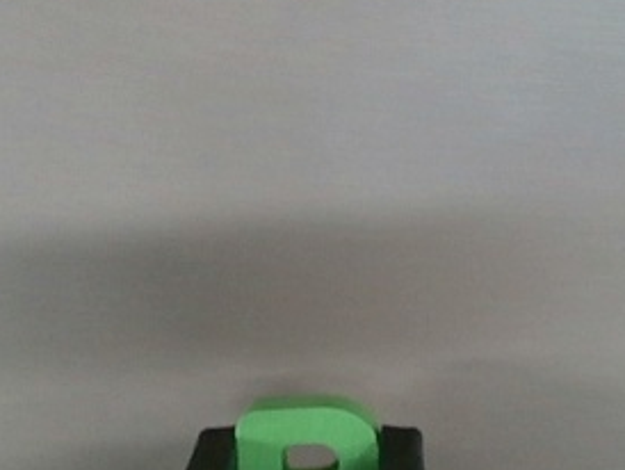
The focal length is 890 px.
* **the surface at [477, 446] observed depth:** 7.8 in
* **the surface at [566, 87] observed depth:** 7.4 in
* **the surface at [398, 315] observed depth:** 7.8 in
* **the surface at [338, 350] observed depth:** 7.9 in
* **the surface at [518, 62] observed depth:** 7.4 in
